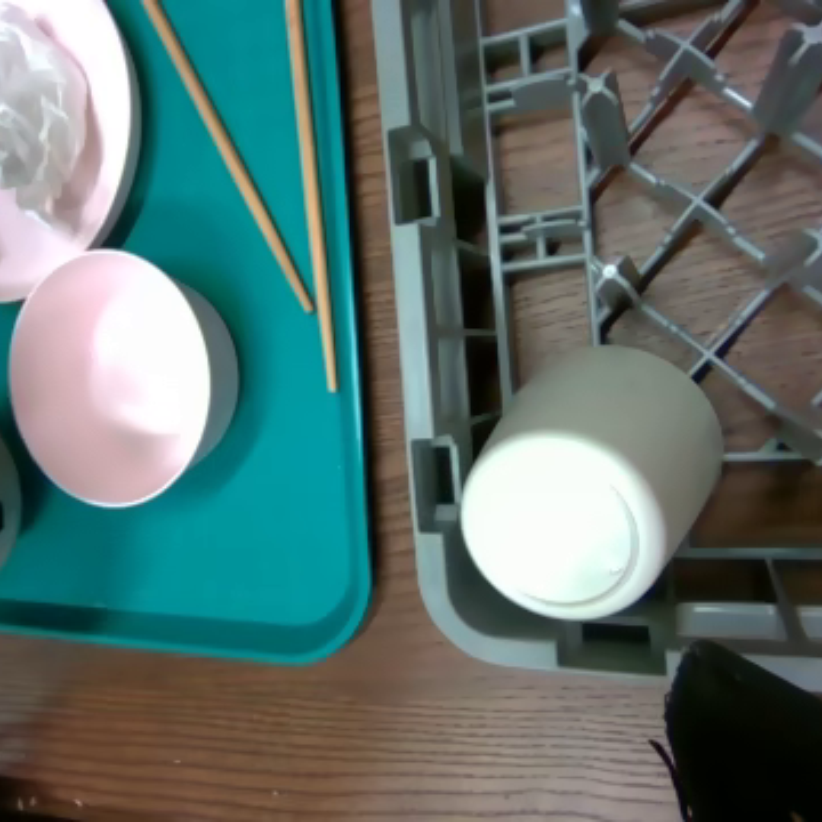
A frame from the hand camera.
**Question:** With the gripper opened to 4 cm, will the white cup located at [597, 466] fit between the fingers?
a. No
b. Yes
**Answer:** a

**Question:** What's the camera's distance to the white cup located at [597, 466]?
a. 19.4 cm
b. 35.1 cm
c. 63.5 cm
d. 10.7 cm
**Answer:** a

